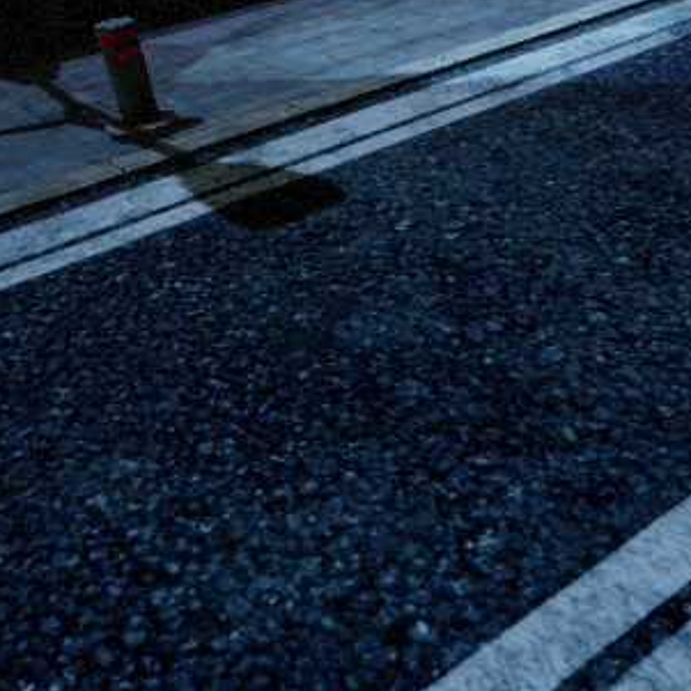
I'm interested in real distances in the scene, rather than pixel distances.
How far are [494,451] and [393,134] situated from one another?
283cm

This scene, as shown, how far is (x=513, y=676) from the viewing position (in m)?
1.54

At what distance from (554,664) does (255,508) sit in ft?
3.10

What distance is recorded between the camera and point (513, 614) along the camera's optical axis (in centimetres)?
169

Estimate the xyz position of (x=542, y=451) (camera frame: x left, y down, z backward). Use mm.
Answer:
(-593, 326, -2171)

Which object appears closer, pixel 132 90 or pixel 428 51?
pixel 132 90

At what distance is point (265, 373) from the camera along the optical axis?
2.68 meters

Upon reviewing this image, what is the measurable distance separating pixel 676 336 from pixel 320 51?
453 centimetres

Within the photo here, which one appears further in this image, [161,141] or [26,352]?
[161,141]

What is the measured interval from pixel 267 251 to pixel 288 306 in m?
0.53

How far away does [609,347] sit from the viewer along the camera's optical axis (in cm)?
258

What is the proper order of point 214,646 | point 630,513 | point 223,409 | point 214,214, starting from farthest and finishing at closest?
point 214,214 > point 223,409 > point 630,513 > point 214,646

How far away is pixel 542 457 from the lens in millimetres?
2145

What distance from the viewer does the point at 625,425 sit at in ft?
7.31

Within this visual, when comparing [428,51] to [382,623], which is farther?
[428,51]

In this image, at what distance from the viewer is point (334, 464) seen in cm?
222

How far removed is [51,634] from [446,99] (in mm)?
4154

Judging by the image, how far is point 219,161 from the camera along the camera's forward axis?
182 inches

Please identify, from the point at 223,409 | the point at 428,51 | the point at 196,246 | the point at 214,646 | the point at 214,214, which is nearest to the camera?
the point at 214,646

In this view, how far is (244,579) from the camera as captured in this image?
6.14 ft

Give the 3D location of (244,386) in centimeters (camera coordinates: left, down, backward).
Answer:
(35, 16, -262)

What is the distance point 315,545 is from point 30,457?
107cm

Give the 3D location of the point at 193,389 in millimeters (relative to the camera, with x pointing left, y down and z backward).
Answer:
(536, 173, -2641)
